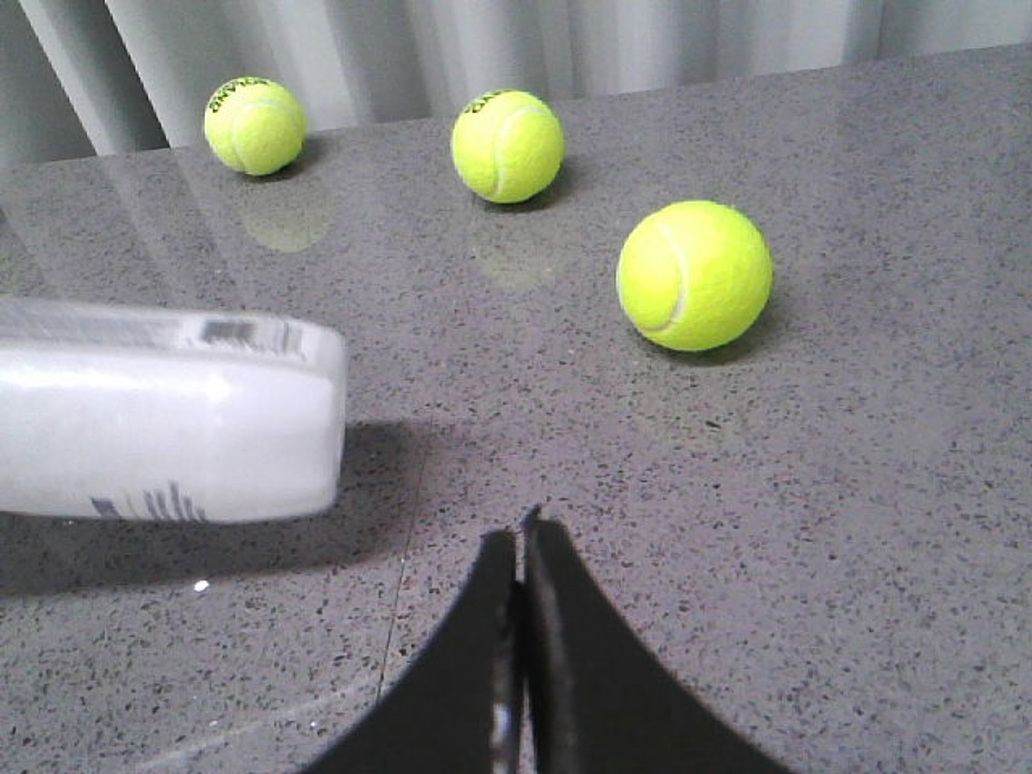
Compute the depth of the ball near [697, 266] in camera coordinates.
(A) 33 cm (B) 16 cm (C) 48 cm (D) 23 cm
=> A
Teleop here, how wide is the ball near [697, 266] so I can set the jaws?
(A) 7 cm (B) 12 cm
=> A
